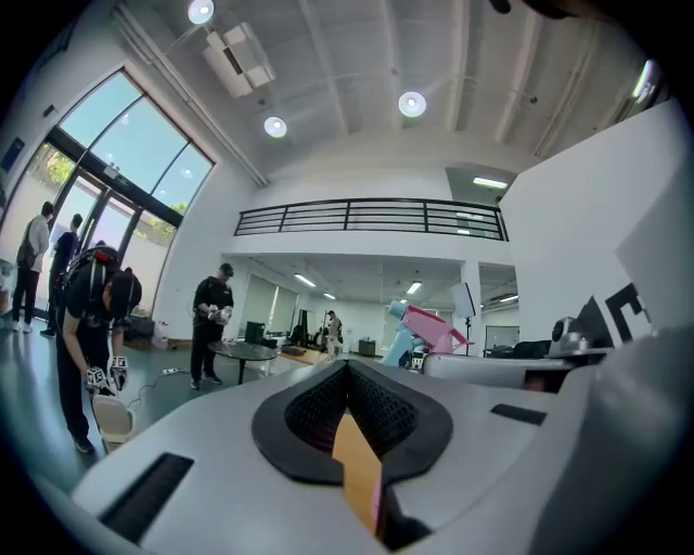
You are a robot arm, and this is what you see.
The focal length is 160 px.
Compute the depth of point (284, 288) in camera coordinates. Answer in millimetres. 5746 millimetres
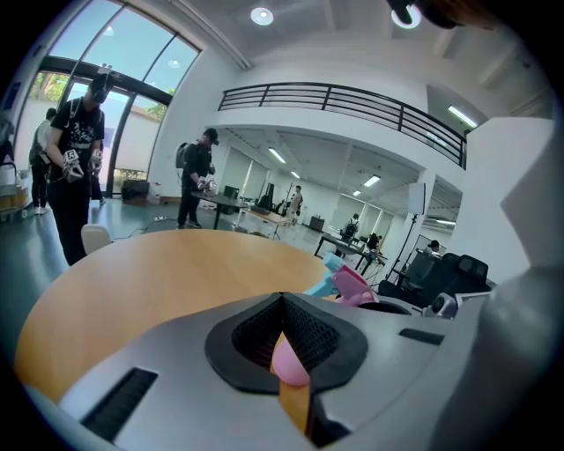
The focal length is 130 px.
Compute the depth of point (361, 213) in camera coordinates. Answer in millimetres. 4459 millimetres
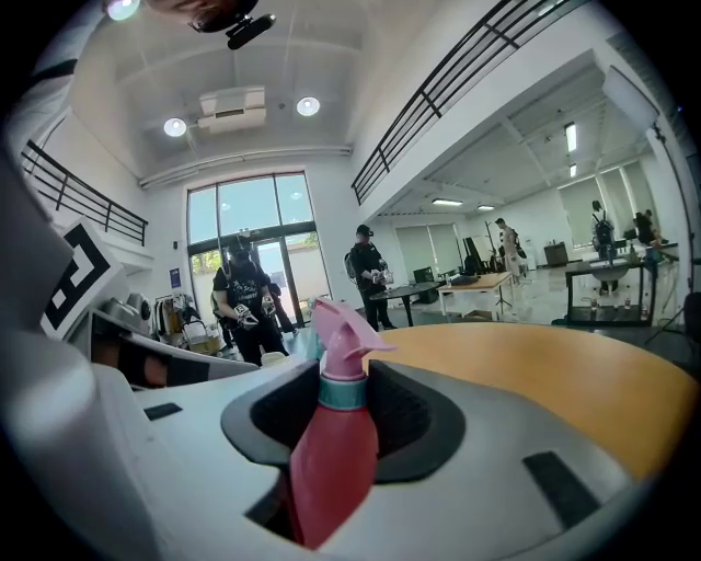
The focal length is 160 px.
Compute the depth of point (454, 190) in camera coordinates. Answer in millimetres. 3076 millimetres
